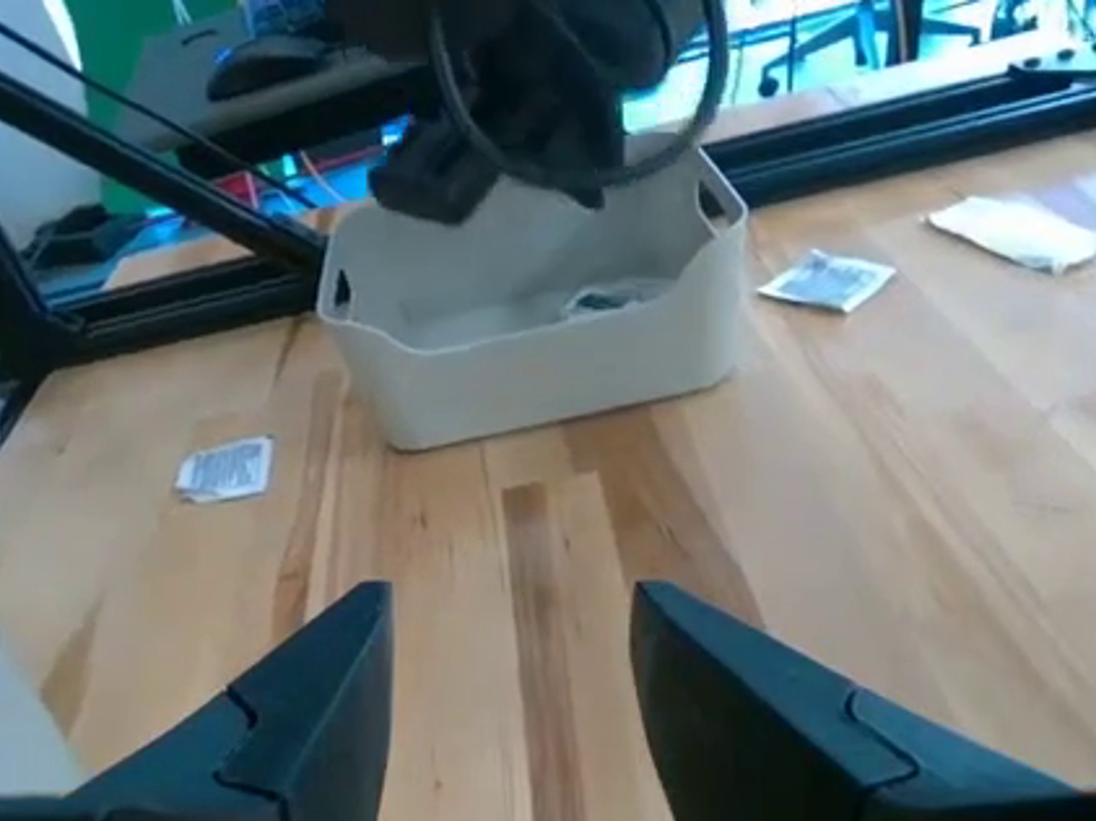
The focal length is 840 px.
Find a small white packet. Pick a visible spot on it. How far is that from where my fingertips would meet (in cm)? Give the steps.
Where the fingertips would meet: pixel (526, 611), depth ≈ 10.9 cm
Small white packet: pixel (1014, 229), depth ≈ 44.1 cm
Ahead = object depth - fingertip depth = 44.1 - 10.9 = 33.2 cm
Right of the fingertips ≈ 29.1 cm
Down from the fingertips ≈ -14.4 cm
Straight-line distance = √(ahead² + right² + down²) = √(33.2² + 29.1² + (-14.4)²) = 46.4 cm
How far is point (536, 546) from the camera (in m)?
0.351
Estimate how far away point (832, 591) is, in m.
0.298
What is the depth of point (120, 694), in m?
0.344
